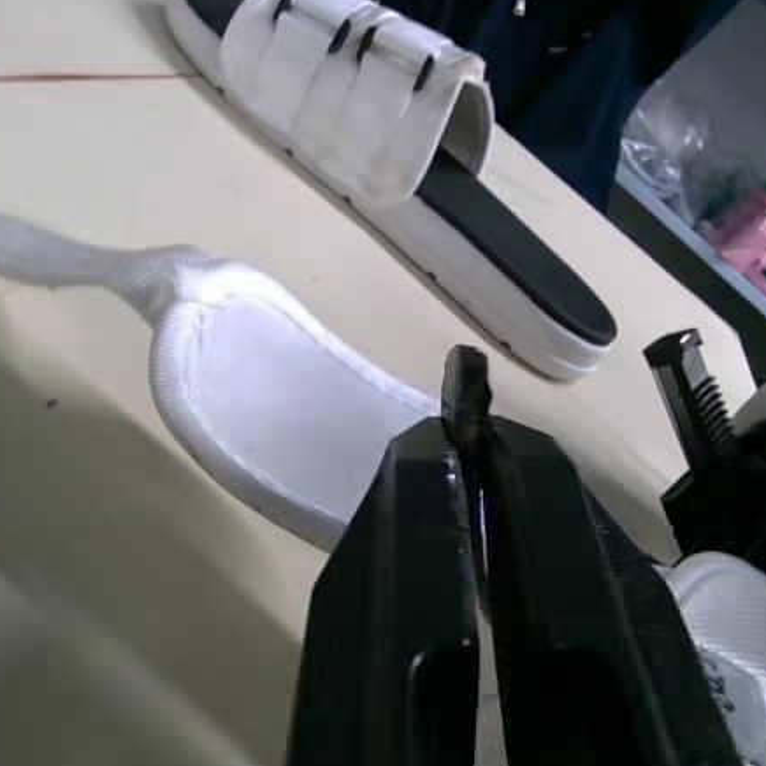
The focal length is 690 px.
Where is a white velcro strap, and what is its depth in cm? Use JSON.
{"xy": [357, 86], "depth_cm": 28.4}
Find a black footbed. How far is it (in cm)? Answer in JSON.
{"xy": [452, 190], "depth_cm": 31.7}
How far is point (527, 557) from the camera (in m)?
0.066
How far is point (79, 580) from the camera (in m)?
0.126
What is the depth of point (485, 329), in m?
0.303
